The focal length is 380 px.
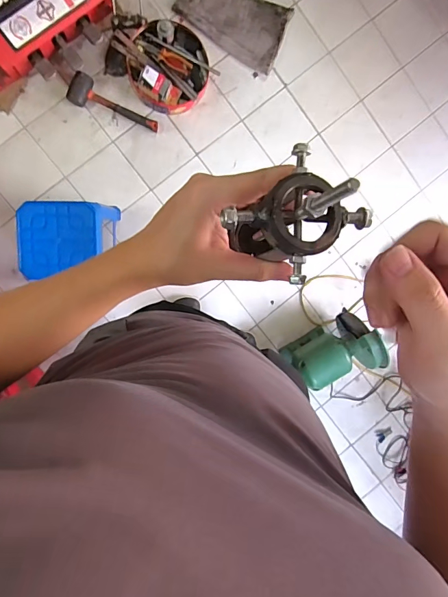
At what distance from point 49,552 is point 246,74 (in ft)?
4.811

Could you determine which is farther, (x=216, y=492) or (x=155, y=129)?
(x=155, y=129)

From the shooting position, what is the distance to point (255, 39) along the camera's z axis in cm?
129.5

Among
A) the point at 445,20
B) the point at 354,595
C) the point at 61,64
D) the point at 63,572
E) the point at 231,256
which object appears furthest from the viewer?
the point at 445,20

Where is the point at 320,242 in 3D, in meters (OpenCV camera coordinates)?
(0.059, -0.035, 0.233)

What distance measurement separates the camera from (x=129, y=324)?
0.466 metres

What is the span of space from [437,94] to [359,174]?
41.6 centimetres

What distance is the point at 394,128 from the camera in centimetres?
139.1

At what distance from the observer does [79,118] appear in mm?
1246

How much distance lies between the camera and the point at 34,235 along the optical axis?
3.405 ft

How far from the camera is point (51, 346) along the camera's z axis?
303 millimetres

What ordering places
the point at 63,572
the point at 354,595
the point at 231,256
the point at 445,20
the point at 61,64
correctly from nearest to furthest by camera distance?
1. the point at 63,572
2. the point at 354,595
3. the point at 231,256
4. the point at 61,64
5. the point at 445,20

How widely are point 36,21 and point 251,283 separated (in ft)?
3.163

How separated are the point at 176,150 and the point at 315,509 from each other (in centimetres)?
130.6

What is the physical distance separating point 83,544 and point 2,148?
1.419 m

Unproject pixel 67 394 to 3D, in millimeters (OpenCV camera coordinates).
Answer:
(-77, 47, 189)

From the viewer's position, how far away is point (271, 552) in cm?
14.8

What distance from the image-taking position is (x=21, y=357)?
0.294 m

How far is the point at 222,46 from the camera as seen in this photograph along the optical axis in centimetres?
128.9

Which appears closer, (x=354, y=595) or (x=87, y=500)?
(x=87, y=500)

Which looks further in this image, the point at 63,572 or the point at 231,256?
the point at 231,256

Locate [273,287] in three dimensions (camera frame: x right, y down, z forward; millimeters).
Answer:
(180, -38, 1381)

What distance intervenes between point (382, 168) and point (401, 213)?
0.180m
